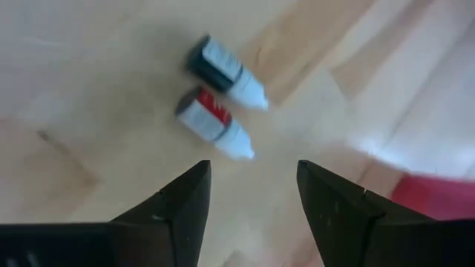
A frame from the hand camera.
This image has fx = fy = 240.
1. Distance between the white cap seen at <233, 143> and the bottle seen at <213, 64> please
4.0 cm.
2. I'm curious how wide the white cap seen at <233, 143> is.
1.6 cm.
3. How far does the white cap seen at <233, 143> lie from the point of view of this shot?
12.4 cm.
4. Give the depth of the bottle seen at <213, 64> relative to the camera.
11.2 cm.
